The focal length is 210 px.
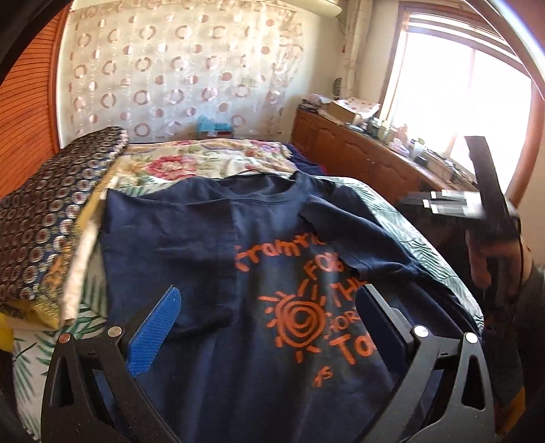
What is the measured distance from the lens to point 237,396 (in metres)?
0.116

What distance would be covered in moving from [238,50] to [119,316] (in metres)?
2.038

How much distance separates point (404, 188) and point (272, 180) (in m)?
1.229

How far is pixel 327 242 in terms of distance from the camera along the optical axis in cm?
26.5

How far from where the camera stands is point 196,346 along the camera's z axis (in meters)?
0.139

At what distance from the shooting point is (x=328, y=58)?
160.5cm

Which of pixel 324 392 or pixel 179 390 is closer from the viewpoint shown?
pixel 179 390

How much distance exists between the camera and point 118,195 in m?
0.224

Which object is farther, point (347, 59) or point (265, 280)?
point (347, 59)

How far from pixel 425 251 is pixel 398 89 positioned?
1842 millimetres

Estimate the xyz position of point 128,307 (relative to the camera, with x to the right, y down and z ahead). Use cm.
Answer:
(-12.0, 6.7, 14.5)

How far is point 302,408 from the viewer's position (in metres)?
0.115

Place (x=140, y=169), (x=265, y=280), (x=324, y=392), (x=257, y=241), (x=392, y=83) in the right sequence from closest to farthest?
(x=324, y=392) → (x=265, y=280) → (x=257, y=241) → (x=140, y=169) → (x=392, y=83)

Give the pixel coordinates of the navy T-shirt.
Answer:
(238, 272)

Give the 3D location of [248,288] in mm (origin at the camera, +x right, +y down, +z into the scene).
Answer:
(-17, 56, 196)

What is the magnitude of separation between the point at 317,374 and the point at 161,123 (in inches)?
78.55

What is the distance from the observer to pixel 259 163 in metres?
1.098

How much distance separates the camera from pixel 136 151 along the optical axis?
949 millimetres
